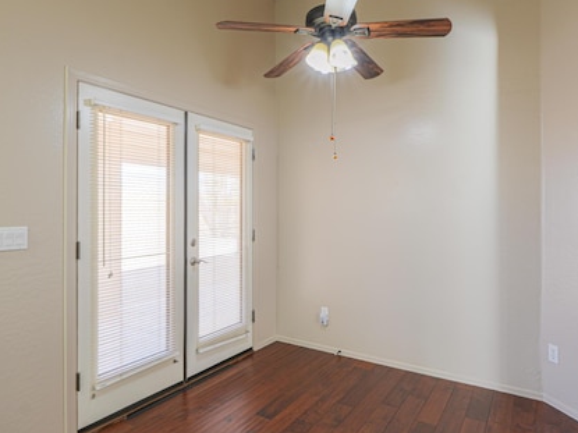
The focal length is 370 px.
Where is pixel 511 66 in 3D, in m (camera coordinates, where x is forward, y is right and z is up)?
(2.61, 1.66, 1.12)

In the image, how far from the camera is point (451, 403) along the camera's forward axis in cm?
262

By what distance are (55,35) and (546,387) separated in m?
3.93

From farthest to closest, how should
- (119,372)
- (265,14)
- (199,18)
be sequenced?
(265,14), (199,18), (119,372)

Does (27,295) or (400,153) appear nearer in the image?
(27,295)

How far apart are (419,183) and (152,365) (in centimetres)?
251

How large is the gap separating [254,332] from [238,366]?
0.40 meters

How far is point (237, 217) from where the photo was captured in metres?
3.47

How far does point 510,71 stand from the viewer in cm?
262

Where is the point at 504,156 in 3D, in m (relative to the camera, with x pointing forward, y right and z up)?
(2.66, 1.63, 0.45)

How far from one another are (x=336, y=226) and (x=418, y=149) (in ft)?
3.38

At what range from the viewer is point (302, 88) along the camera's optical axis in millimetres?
3664

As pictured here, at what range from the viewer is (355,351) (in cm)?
343

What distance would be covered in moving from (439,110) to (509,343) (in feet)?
6.17

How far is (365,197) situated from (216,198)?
133cm

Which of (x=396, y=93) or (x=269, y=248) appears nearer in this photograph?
(x=396, y=93)

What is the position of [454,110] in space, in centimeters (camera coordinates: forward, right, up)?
(285, 134, 85)

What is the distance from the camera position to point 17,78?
6.70 feet

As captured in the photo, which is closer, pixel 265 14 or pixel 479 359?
pixel 479 359

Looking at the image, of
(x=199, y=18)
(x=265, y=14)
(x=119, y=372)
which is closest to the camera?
(x=119, y=372)

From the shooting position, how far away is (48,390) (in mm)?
2212

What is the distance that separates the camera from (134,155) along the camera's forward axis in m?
2.60

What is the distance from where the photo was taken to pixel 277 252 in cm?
390
